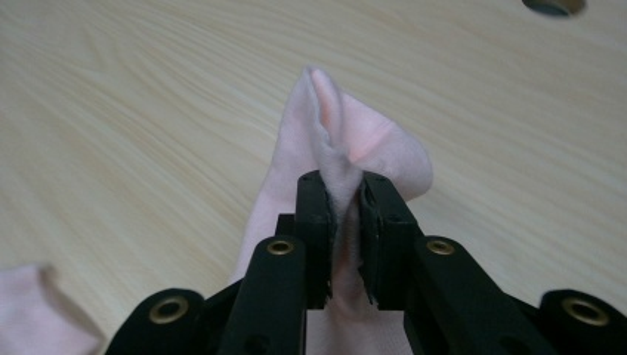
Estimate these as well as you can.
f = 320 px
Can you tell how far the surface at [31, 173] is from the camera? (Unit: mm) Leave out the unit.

199

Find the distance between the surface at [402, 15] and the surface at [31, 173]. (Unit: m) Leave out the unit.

0.277

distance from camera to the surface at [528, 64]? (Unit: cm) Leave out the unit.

21.5

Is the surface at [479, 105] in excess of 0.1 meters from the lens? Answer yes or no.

yes

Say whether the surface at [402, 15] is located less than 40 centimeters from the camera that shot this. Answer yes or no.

yes

